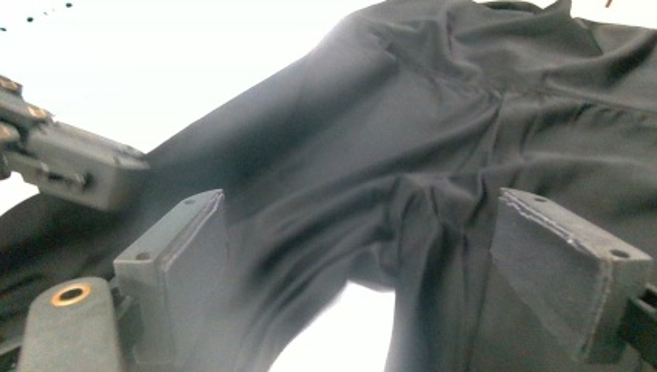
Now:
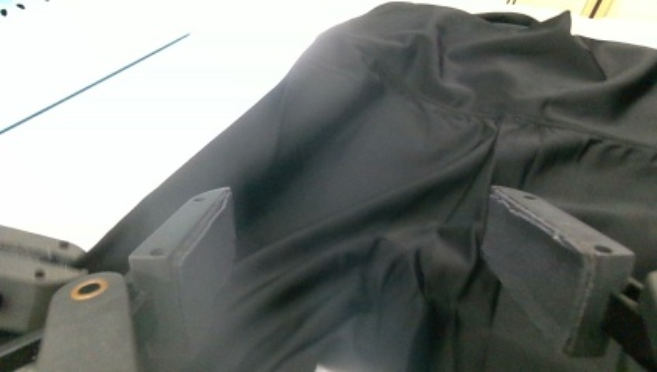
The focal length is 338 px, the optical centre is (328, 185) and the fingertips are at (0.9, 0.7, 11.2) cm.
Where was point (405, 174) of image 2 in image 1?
[418, 134]
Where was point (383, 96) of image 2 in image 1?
[398, 73]
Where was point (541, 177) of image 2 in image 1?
[540, 135]
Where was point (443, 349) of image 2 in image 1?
[453, 266]
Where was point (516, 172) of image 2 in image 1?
[518, 132]
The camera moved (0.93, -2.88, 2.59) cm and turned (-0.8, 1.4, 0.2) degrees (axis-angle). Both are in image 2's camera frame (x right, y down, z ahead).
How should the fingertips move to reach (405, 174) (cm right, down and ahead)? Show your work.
In image 1: (418, 134)
Lens distortion: small
With the camera's turn undone = (418, 134) rotated by (0.8, -1.4, -0.2) degrees = (409, 129)
Shift in y = 129 − 174 = -45 px
Pixels from centre = 129 − 185 = -56 px
Depth = (focal length × move down − pixels from centre × move ahead) ÷ shift = (338 × (-2.88) − (-56) × 2.59) ÷ (-45) = (-973.44 − (-145.04)) ÷ (-45) = -828.4 ÷ (-45) = 18.4 cm
Right of the camera = (x − centre x) × depth ÷ focal length = (405 − 328) × 18.4 ÷ 338 = 4.2 cm
Down from the camera = (y − centre y) × depth ÷ focal length = (174 − 185) × 18.4 ÷ 338 = -0.6 cm
From the fingertips = (right, down, depth) − fingertips = (4.2, -0.6, 18.4) − (0.9, 0.7, 11.2) = (3.3, -1.3, 7.2) cm
Between the fingers? no
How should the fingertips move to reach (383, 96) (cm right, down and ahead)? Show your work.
In image 1: (398, 73)
Lens distortion: small
With the camera's turn undone = (398, 73) rotated by (0.8, -1.4, -0.2) degrees = (389, 68)
Shift in y = 68 − 96 = -28 px
Pixels from centre = 68 − 185 = -117 px
Depth = (focal length × move down − pixels from centre × move ahead) ÷ shift = (338 × (-2.88) − (-117) × 2.59) ÷ (-28) = (-973.44 − (-303.03)) ÷ (-28) = -670.41 ÷ (-28) = 23.9 cm
Right of the camera = (x − centre x) × depth ÷ focal length = (383 − 328) × 23.9 ÷ 338 = 3.9 cm
Down from the camera = (y − centre y) × depth ÷ focal length = (96 − 185) × 23.9 ÷ 338 = -6.3 cm
From the fingertips = (right, down, depth) − fingertips = (3.9, -6.3, 23.9) − (0.9, 0.7, 11.2) = (3.0, -7.0, 12.7) cm
Between the fingers? no
